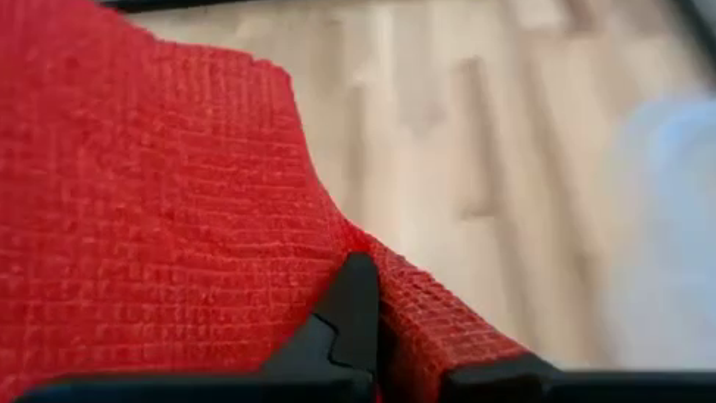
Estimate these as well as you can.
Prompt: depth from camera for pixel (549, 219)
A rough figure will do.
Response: about 36 cm

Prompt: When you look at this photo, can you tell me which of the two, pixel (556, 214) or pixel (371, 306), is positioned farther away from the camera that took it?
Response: pixel (556, 214)

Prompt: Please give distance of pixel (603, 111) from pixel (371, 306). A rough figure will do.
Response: about 40 cm

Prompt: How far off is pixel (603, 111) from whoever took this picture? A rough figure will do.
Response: about 41 cm

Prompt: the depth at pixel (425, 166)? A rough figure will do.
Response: about 40 cm

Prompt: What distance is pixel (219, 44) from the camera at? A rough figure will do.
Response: about 52 cm

